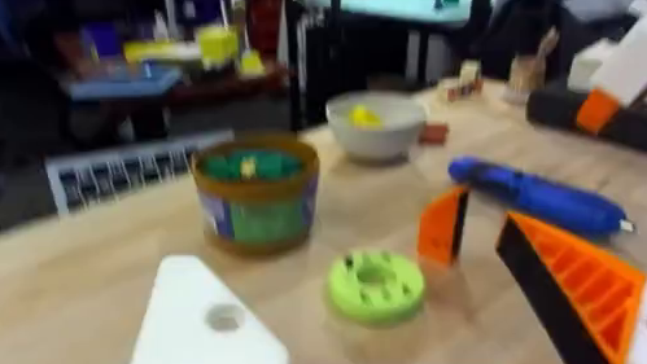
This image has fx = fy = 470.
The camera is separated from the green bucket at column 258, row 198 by 46 centimetres.
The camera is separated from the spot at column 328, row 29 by 225 centimetres.
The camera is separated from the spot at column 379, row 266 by 46 centimetres.
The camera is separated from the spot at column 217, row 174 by 51 centimetres.
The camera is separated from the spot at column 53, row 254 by 51 centimetres.
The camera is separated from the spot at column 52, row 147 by 194 centimetres.
